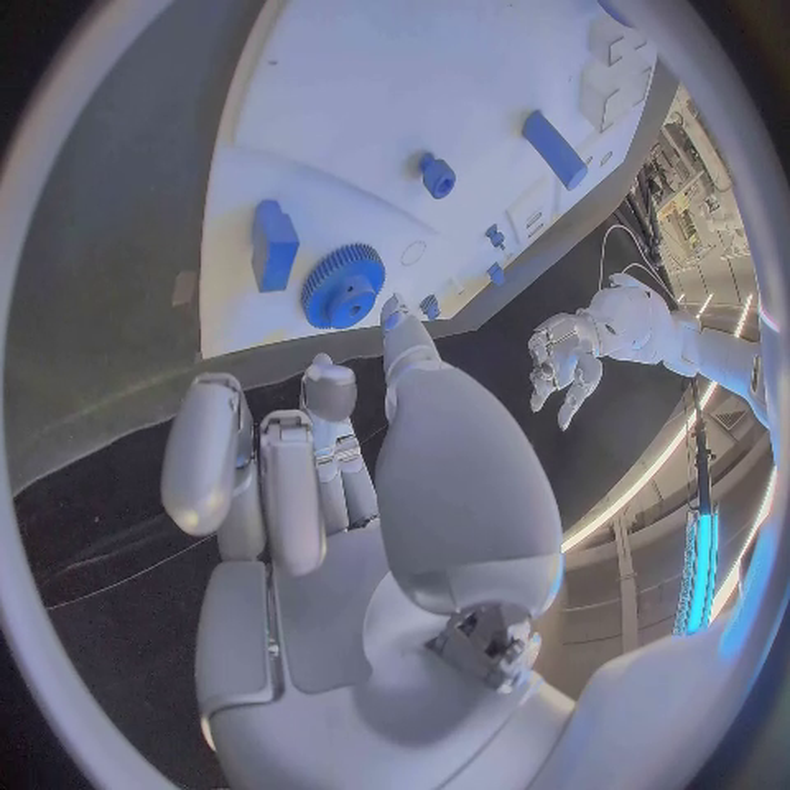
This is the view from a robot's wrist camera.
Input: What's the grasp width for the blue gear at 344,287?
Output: 5.6 centimeters
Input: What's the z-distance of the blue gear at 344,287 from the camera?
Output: 12.5 centimeters
